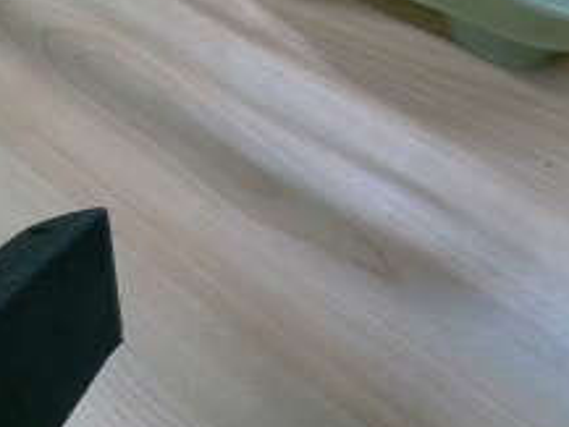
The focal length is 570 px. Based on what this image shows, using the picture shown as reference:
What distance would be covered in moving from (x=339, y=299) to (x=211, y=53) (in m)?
0.113

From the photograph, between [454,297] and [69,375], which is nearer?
[69,375]

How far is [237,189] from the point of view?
199 millimetres

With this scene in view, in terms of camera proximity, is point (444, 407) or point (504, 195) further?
point (504, 195)

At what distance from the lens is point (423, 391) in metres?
0.164

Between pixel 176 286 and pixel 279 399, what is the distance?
0.158 ft

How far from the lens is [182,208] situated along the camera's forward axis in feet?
0.649

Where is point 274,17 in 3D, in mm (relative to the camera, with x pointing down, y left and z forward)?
(-82, 4, 234)

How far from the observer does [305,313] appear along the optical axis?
178 mm

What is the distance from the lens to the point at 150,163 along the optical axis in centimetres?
20.7

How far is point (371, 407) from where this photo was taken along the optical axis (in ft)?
0.537

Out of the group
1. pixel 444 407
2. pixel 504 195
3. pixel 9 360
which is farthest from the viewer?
pixel 504 195

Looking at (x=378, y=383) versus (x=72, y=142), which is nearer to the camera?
(x=378, y=383)

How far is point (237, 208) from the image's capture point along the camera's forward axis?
0.643 feet

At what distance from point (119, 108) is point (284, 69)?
0.211ft

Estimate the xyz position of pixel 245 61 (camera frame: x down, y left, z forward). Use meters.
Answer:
(-0.060, 0.015, 0.225)

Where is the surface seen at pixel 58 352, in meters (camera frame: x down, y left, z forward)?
(0.018, 0.029, 0.078)

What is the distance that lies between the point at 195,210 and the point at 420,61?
10.4cm

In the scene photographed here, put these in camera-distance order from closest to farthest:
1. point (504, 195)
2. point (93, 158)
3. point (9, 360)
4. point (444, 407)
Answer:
point (9, 360) → point (444, 407) → point (504, 195) → point (93, 158)

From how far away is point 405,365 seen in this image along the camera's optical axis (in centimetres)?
16.8

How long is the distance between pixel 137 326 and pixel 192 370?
0.023 metres

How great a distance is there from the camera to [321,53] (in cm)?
22.3
